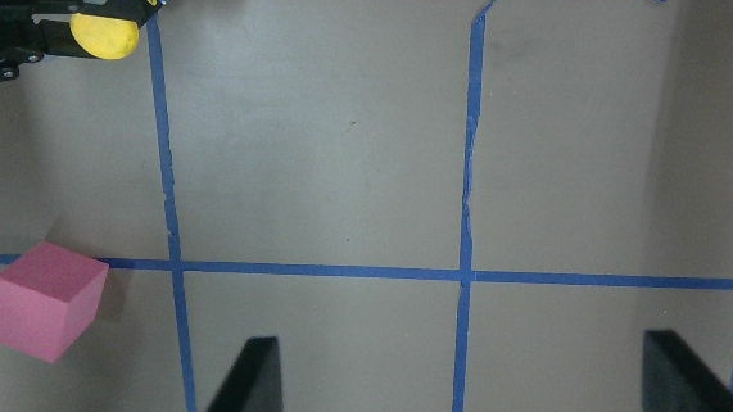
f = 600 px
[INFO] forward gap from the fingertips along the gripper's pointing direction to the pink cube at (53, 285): 11.5in
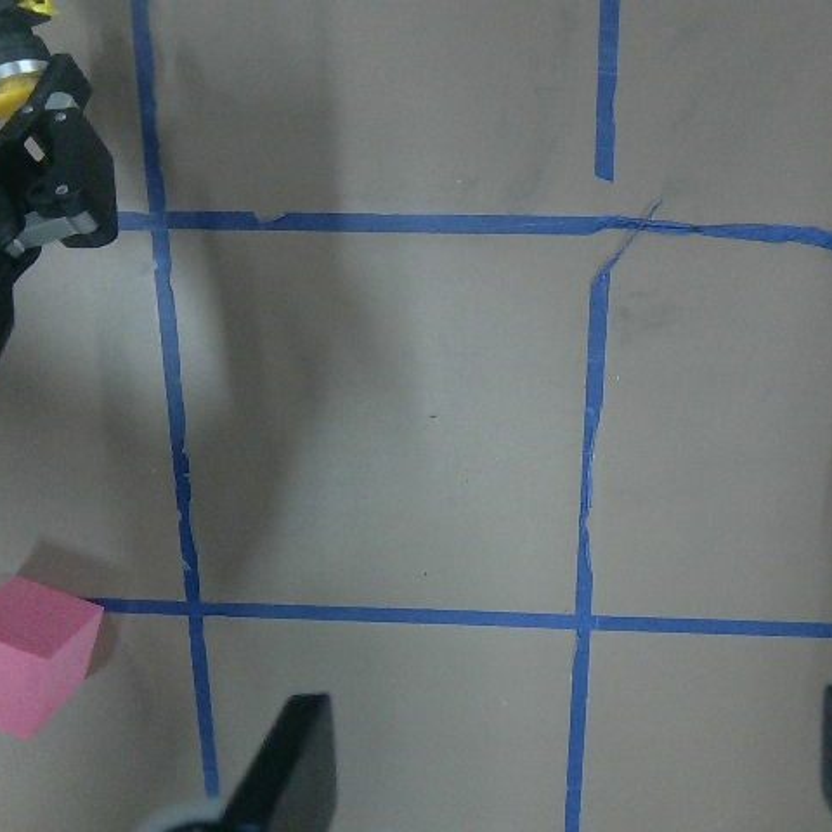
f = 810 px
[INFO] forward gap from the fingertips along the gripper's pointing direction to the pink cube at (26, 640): 11.3in
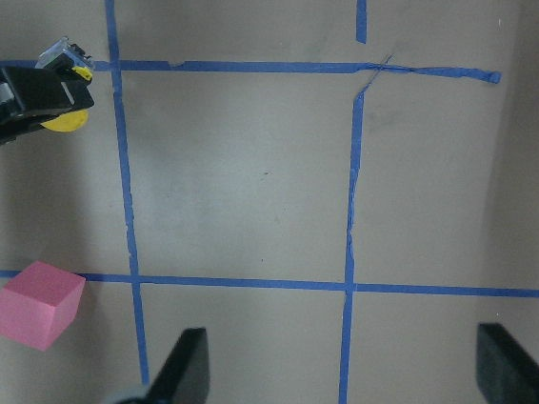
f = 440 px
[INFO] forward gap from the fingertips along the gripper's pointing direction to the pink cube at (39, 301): 11.1in
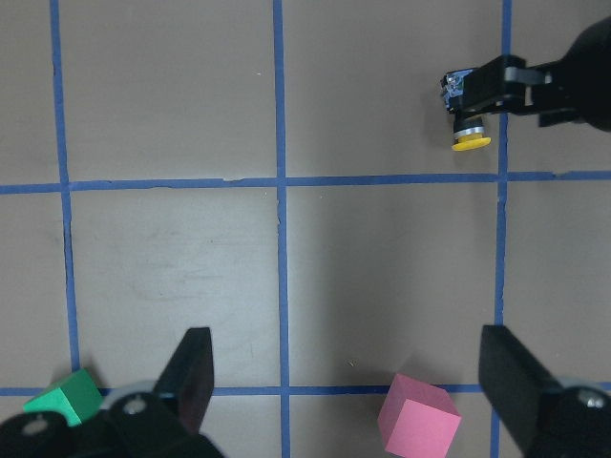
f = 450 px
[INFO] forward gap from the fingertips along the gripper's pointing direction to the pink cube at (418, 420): 10.0in
